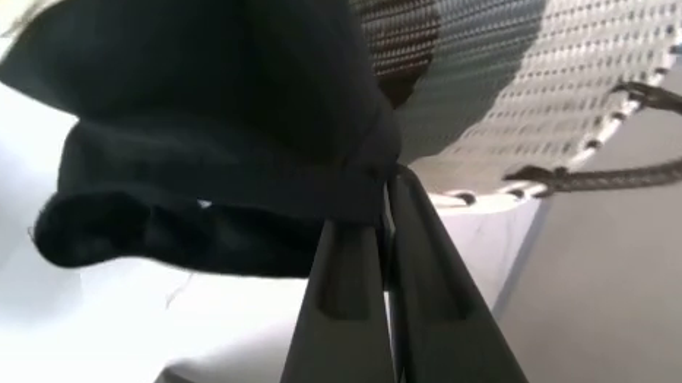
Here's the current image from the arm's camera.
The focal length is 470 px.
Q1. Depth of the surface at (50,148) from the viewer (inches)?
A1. 21.5 inches.

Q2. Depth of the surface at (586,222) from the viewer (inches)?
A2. 37.7 inches.

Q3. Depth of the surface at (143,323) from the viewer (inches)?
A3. 24.9 inches.

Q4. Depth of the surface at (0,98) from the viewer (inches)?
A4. 20.4 inches.

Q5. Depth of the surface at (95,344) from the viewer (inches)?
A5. 23.8 inches.

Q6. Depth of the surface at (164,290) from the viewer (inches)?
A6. 25.2 inches.

